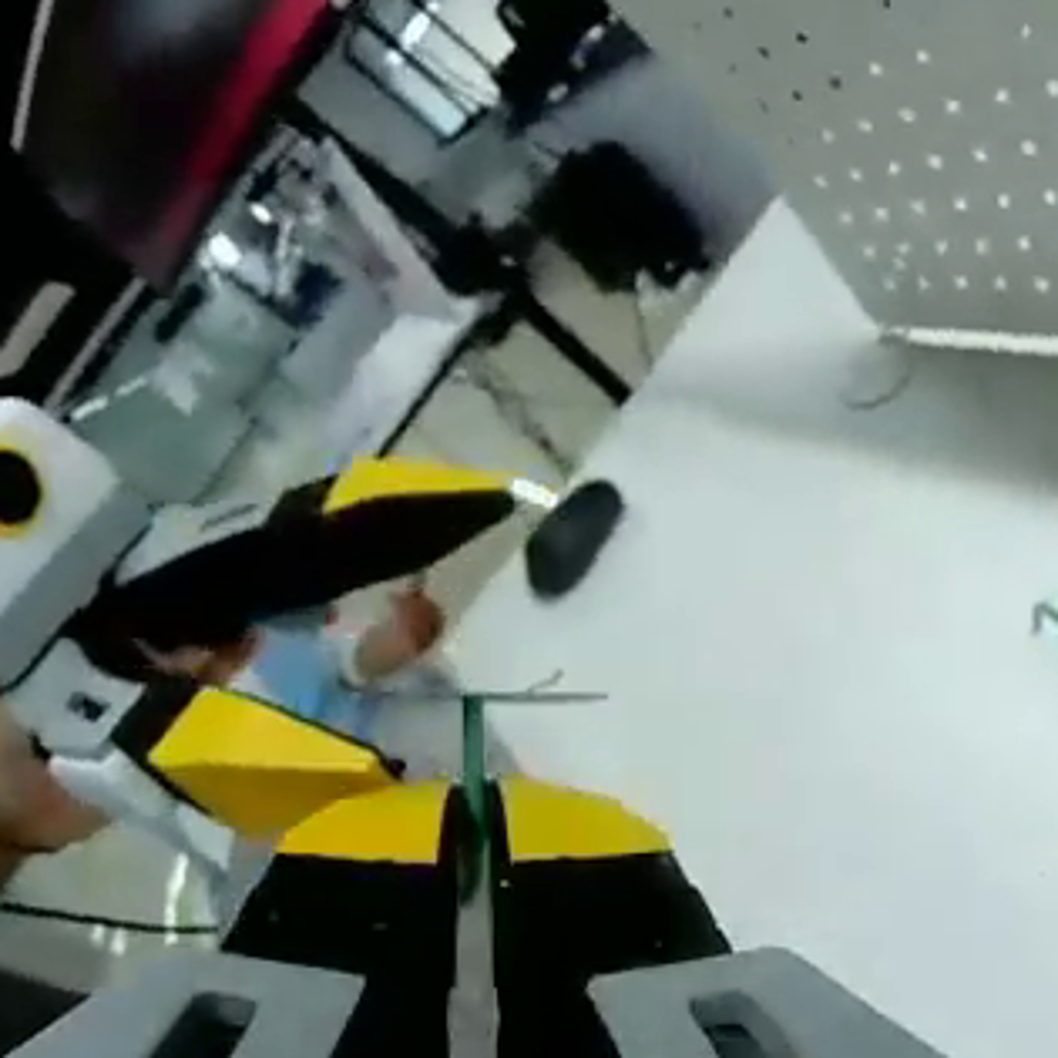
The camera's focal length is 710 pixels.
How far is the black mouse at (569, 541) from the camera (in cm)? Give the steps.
Actual span ≈ 9.2 cm
Endpoints: (532, 586), (613, 491)
Span in the image = √((613 - 532)² + (586 - 491)²) = 125 px
Depth = focal length · actual span / span in the image = 710 · 9.2 / 125 = 52.3 cm
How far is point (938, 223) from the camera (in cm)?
28.2
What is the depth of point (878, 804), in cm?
23.2
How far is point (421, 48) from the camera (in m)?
5.088
